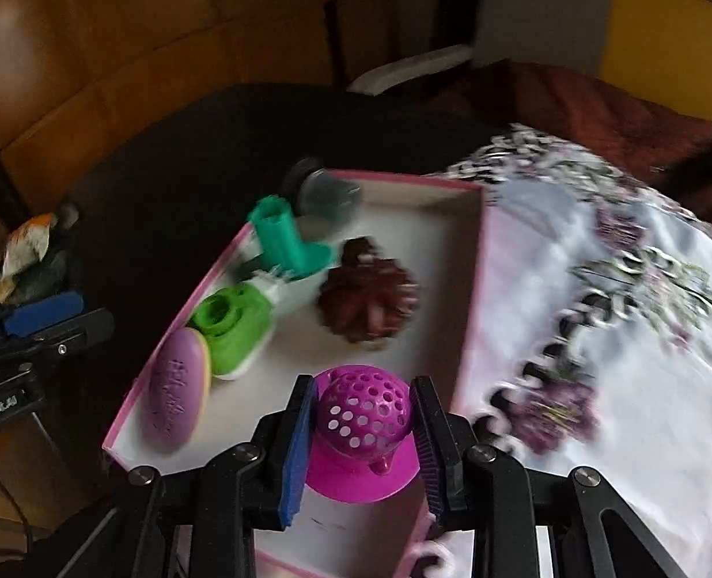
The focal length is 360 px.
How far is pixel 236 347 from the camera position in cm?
20.5

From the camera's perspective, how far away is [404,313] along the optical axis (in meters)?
0.206

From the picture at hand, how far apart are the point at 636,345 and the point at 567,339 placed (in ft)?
0.201

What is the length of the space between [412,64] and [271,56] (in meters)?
0.482

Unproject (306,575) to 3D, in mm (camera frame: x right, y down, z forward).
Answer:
(-23, 127, 118)

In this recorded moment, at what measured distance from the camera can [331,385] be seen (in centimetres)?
10.9

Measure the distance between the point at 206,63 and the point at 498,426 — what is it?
3.424 feet

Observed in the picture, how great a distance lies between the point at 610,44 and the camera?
0.518m

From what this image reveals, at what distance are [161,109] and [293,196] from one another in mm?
767

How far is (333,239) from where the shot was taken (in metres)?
0.298

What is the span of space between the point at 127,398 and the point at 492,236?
299 millimetres

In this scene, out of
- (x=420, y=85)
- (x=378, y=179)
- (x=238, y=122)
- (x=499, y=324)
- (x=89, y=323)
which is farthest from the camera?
(x=420, y=85)

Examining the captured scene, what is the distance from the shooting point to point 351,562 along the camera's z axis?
0.461ft

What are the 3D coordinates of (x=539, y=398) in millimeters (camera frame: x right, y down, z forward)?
(111, 66, 187)

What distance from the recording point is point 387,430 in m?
0.099

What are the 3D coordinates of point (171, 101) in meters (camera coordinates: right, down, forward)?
(-0.497, -0.503, 0.759)

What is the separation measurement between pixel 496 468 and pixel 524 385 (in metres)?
0.146

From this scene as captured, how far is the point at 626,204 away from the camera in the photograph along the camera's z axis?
29.4 centimetres

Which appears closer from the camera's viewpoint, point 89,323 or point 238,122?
point 89,323

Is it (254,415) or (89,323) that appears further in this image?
(254,415)

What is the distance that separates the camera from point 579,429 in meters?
0.169

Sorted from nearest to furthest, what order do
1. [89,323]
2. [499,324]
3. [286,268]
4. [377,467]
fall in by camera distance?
1. [377,467]
2. [89,323]
3. [499,324]
4. [286,268]

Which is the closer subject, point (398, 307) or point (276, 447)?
point (276, 447)
